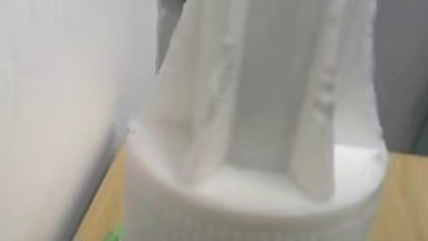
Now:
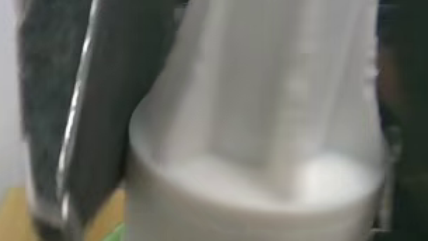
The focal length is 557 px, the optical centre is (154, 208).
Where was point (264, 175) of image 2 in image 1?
moved
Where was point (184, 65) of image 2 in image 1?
moved
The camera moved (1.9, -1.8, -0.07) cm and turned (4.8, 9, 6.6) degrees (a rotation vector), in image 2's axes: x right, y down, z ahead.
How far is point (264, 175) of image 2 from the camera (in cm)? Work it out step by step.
In image 1: it moved, so can't triangulate
Estimated depth ≈ 5.3 cm
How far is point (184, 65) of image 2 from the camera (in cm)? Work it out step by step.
In image 1: it moved, so can't triangulate
Estimated depth ≈ 5.4 cm
